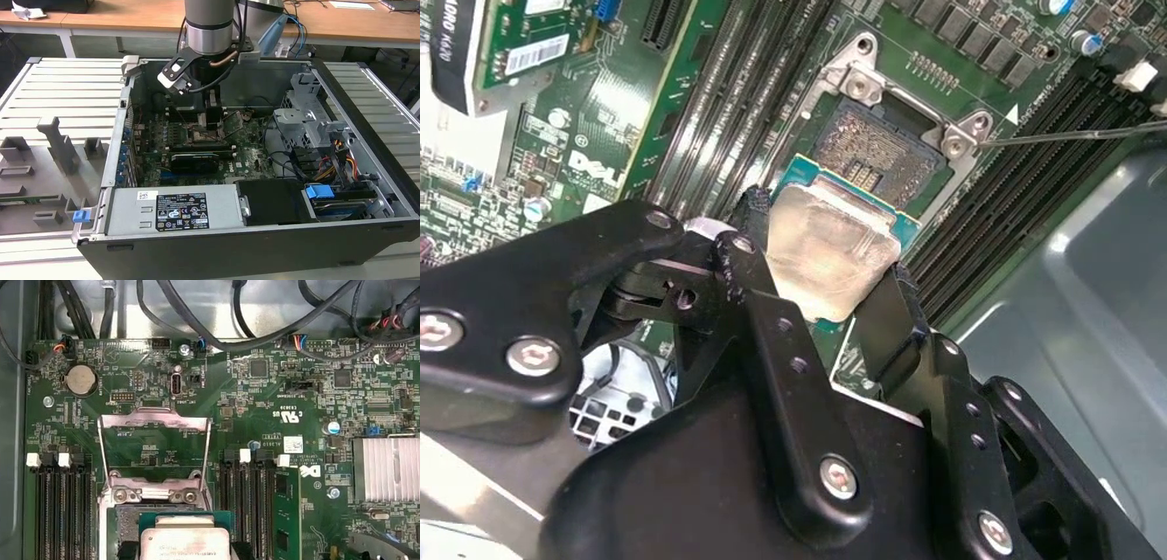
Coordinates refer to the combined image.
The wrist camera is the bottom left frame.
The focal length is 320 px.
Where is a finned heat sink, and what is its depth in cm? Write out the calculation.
Position in the image: (389, 470)
Edges: (393, 438), (393, 501)
Size in the image = 501 − 438 = 63 px
True size ≈ 4.0 cm
Depth = focal length × true size ÷ size in the image = 320 × 4.0 ÷ 63 = 20.3 cm
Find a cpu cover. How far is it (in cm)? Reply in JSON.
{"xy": [152, 420], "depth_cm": 21.8}
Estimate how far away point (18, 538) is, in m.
0.212
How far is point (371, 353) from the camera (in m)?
0.221
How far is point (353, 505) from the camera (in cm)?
21.4
